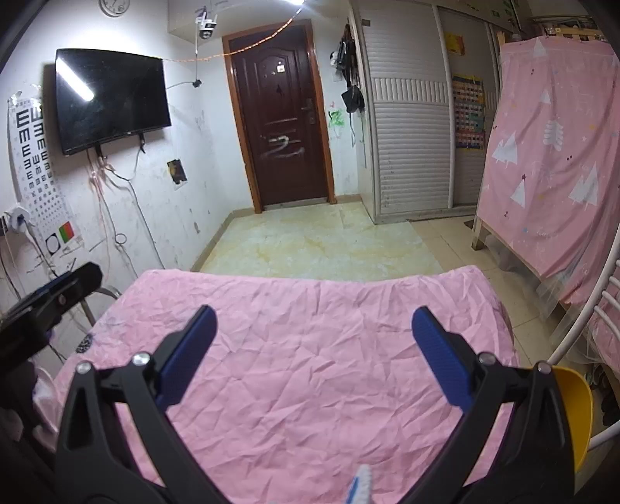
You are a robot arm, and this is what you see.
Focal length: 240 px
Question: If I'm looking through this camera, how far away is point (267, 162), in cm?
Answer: ~239.7 cm

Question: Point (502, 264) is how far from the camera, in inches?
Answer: ~48.7 in

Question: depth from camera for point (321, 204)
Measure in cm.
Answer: ~257.9 cm

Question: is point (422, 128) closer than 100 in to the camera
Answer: yes

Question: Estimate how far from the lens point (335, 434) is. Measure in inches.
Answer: ~5.7 in

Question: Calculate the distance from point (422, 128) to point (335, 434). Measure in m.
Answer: ~1.999 m

